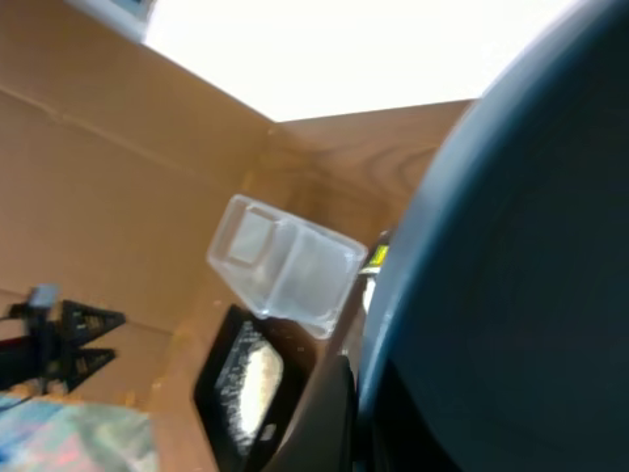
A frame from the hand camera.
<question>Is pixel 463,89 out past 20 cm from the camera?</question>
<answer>Yes</answer>
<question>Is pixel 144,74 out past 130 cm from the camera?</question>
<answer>No</answer>
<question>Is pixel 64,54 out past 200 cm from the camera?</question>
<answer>No</answer>
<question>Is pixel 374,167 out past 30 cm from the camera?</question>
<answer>Yes</answer>
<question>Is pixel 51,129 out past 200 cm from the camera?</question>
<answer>No</answer>
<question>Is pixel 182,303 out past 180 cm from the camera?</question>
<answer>No</answer>
